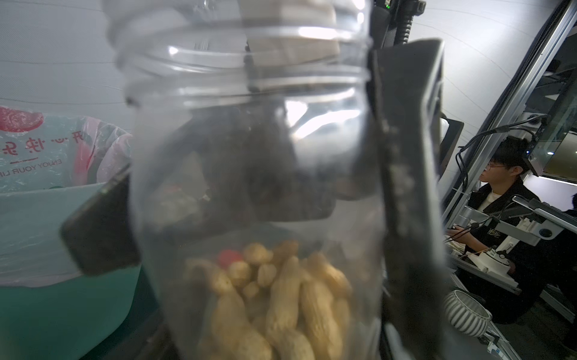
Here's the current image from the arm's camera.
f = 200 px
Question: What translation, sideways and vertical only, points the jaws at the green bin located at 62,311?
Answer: Move 23.4 cm left and 12.9 cm down to align with the green bin located at 62,311.

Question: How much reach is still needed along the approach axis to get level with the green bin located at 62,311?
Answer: Around 6.6 cm forward.

